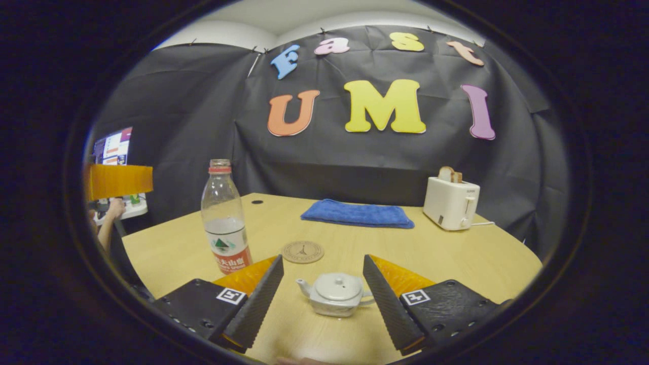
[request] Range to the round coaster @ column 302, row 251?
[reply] 33.3 cm
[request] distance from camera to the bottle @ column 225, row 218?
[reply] 19.6 cm
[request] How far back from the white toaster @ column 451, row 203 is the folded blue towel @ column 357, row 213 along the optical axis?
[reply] 16.8 cm
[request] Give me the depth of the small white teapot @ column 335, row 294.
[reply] 13.6 cm
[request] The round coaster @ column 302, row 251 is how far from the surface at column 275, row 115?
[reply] 87.4 cm
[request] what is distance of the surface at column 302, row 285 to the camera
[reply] 16.2 cm
